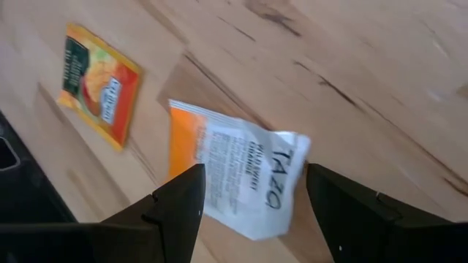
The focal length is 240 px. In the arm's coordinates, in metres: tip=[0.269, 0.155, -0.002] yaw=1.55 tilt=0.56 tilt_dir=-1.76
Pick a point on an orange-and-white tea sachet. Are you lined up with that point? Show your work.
Orange-and-white tea sachet: at (241, 183)
Going straight down, the gripper lands at: (275, 162)
Offset right in the image ≈ -0.019 m
Offset up in the image ≈ -0.016 m
Image right, in the arm's axes = (cos(yaw), sin(yaw)) = (cos(1.55), sin(1.55)) = (0.021, 1.000)
Image up, in the arm's axes = (-sin(yaw), cos(yaw)) = (-1.000, 0.021)
Move = offset right × image right + offset up × image up = -0.019 × (0.021, 1.000) + (-0.016) × (-1.000, 0.021) = (0.016, -0.019) m
Goal = tip + move = (0.269, 0.155) + (0.016, -0.019) = (0.285, 0.136) m
Length of the move = √(0.016² + (-0.019)²) = 0.025 m
Lined up (within 0.02 m)? 0.025 ≥ 0.02, so no
